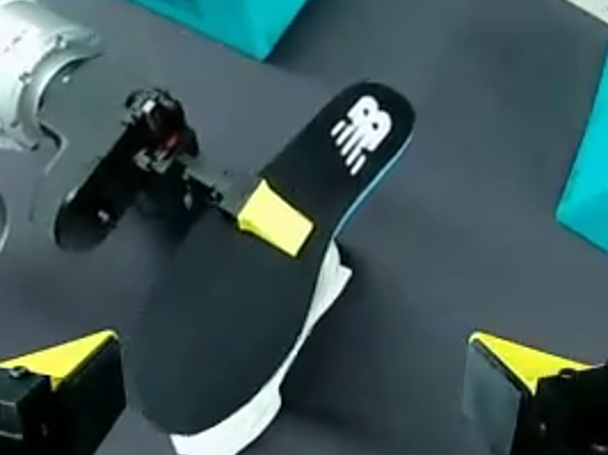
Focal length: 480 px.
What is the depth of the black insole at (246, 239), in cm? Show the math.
Actual span ≈ 7.3 cm
Edges: (206, 213), (314, 283)
Span in the image = √((314 - 206)² + (283 - 213)²) = 129 px
Distance = focal length × actual span / span in the image = 480 × 7.3 / 129 = 27.2 cm
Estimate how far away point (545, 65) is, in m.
0.58
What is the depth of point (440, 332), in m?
0.50
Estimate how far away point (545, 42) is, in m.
0.59
